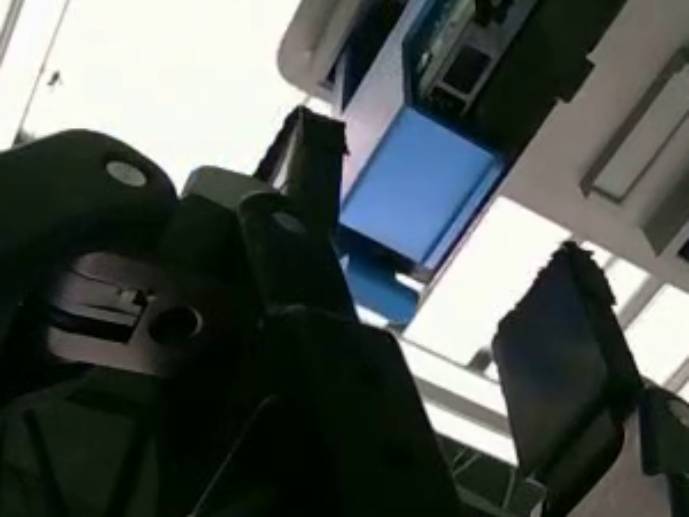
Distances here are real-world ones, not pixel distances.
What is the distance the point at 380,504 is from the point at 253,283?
1.42 inches

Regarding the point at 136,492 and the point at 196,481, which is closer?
the point at 196,481

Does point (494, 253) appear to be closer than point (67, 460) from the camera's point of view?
Yes

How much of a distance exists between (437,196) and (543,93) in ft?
0.086

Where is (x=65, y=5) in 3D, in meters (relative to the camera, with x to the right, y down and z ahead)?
(-0.095, -0.086, 0.314)

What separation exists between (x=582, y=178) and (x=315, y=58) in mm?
105

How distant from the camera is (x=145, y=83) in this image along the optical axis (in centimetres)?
32.7

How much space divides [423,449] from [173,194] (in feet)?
0.145

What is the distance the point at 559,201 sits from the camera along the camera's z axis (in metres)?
0.334

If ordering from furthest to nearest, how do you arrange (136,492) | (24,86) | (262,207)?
(136,492), (24,86), (262,207)

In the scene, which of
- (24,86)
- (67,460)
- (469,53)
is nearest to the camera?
(469,53)

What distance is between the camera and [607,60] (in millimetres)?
307

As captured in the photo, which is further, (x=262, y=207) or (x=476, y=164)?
(x=476, y=164)

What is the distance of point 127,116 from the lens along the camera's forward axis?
0.334 metres

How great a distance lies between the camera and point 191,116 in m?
0.332

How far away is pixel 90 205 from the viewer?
0.097 m

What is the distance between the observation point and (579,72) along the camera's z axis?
0.160 m

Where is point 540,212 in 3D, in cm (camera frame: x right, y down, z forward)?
(7.3, -1.7, 33.8)

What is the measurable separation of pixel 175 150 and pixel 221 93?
2.9 centimetres

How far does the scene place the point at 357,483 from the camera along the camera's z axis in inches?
2.92

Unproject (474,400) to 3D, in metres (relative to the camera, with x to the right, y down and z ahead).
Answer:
(0.056, 0.062, 0.393)

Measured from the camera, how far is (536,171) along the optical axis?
0.329 m

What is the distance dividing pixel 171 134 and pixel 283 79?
50 mm
